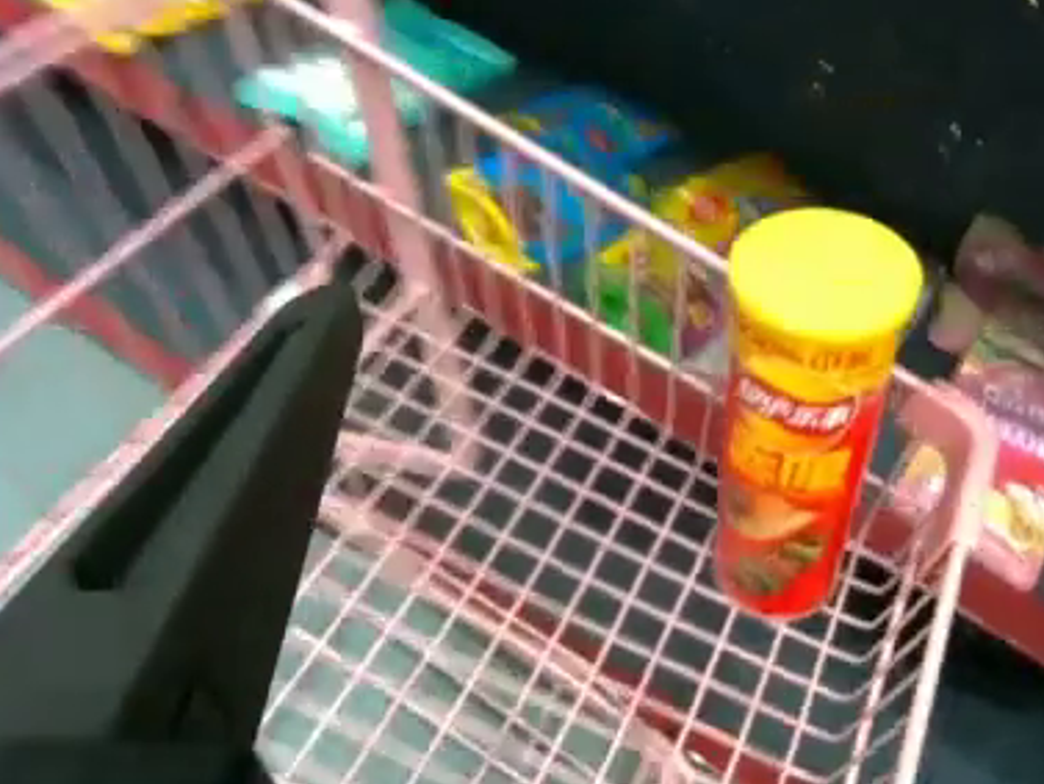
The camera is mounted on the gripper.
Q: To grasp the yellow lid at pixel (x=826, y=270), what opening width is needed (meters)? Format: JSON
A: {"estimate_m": 0.069}
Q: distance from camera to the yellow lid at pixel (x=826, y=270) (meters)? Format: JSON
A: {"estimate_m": 0.331}
